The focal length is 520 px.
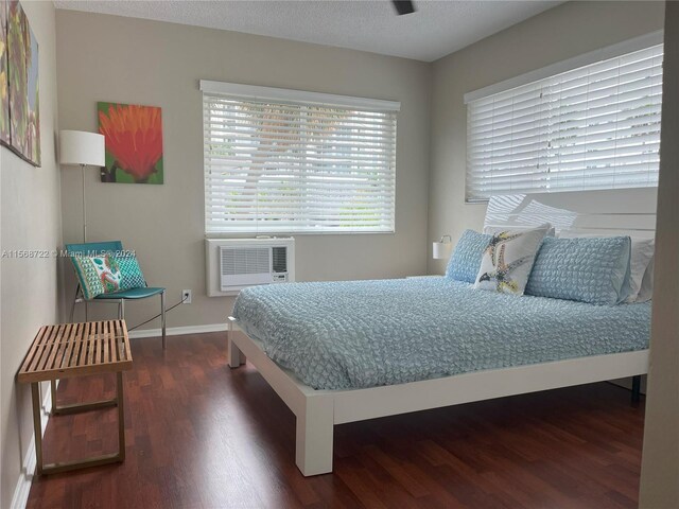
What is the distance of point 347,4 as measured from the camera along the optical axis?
3824mm

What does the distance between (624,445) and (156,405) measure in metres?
2.33

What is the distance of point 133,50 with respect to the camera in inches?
162

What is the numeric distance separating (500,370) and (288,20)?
320cm

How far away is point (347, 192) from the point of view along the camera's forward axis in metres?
5.01

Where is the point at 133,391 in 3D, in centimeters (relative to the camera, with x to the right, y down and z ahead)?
(-120, 80, 300)

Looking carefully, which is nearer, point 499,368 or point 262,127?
point 499,368

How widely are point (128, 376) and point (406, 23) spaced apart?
3385mm

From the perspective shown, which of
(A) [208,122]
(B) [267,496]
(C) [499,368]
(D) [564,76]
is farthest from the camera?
(A) [208,122]

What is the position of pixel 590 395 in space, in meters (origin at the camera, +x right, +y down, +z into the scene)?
(1.48, 0.83, 3.04)

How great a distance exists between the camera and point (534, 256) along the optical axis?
10.8ft

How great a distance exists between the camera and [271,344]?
8.19 feet

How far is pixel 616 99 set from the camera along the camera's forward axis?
3363 millimetres

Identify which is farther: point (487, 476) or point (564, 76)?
point (564, 76)

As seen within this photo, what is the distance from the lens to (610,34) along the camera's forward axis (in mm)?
3398

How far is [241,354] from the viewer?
3572 mm

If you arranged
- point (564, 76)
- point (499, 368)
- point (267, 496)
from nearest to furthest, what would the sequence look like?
point (267, 496), point (499, 368), point (564, 76)

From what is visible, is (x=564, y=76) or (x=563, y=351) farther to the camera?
(x=564, y=76)

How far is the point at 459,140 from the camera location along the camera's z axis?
4816 millimetres

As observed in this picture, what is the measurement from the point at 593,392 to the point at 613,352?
538 mm

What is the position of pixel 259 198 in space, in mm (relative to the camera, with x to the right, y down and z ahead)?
(-721, -501, 4645)

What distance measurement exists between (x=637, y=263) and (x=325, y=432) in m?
2.12

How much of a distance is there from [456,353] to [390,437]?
20.6 inches
